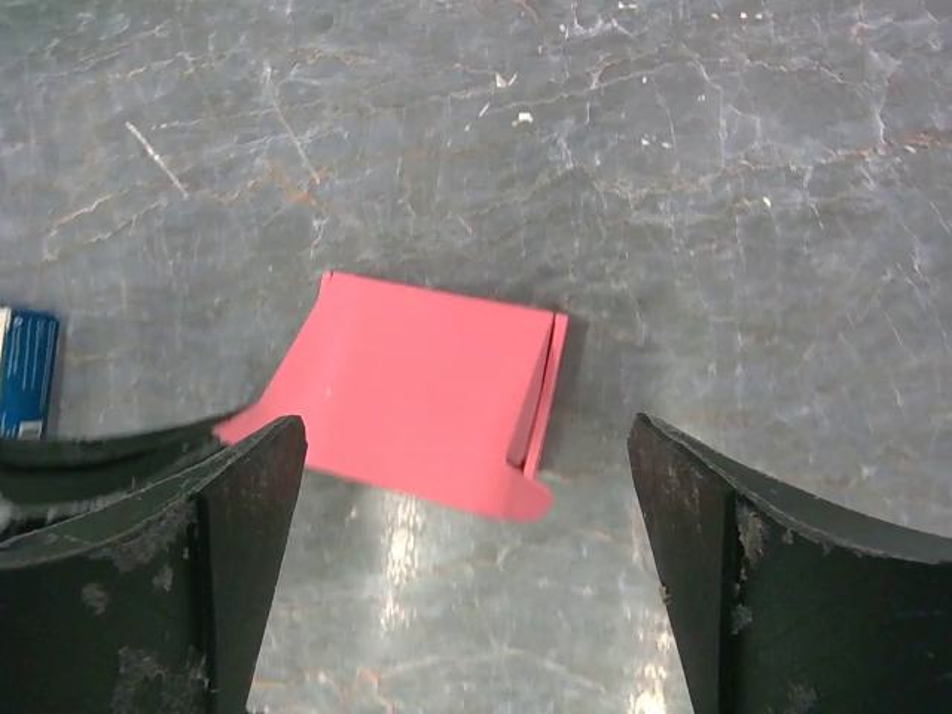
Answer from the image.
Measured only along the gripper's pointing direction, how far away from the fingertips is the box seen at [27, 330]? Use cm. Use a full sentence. To be level with the box seen at [27, 330], the gripper must still advance 15.8 cm.
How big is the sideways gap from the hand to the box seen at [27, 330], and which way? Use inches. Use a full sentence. Measured left/right from the fingertips, the box seen at [27, 330] sits 10.5 in left.
